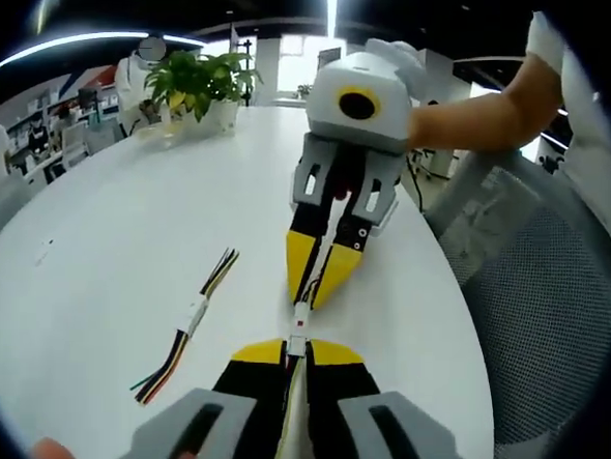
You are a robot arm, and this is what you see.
**Question:** How far back from the lens is point column 405, row 255 in inches? Spell it out.
**Answer:** nine inches

**Question:** What is the depth value of point column 387, row 218 in inches? Spell it out.
**Answer:** six inches

**Question:** Please tell me whether point column 126, row 184 or point column 304, row 89 is farther from the camera.
**Answer:** point column 304, row 89

**Question:** Distance of point column 191, row 139 from the lens in inches? Spell it out.
**Answer:** twenty-three inches

**Question:** Give me the range from the camera to point column 201, row 182. Report lengths in inches. Spell it out.
**Answer:** thirteen inches

